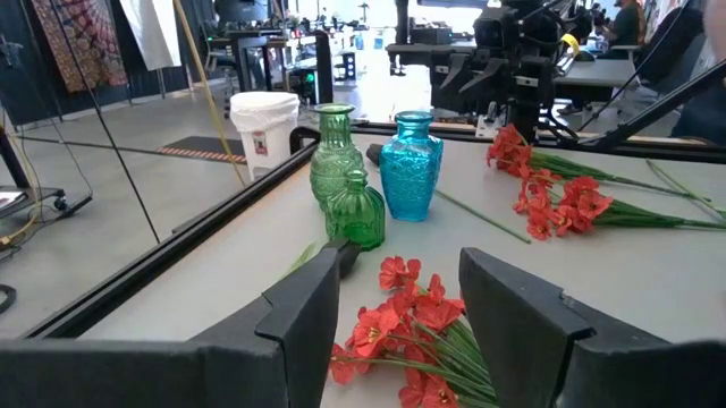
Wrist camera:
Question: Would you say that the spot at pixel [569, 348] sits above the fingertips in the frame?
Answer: No.

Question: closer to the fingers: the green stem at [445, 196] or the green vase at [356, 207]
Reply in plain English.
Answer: The answer is the green vase.

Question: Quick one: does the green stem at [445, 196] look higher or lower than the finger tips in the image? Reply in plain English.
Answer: In the image, the green stem at [445, 196] appears higher than the finger tips.

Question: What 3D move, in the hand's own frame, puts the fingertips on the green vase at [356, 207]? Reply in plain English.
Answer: The gripper should go 21 millimeters left, 79 millimeters down and 274 millimeters forward.

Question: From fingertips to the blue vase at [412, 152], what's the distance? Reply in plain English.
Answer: About 324 millimeters.

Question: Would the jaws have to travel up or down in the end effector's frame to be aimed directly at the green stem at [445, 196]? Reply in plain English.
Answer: To aim directly at the green stem at [445, 196], the end effector must shift, in its own frame, down.

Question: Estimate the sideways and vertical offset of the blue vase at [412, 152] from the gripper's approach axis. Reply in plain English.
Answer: The sideways and vertical offset from the gripper's axis to the blue vase at [412, 152] is 42 millimeters right and 29 millimeters down.

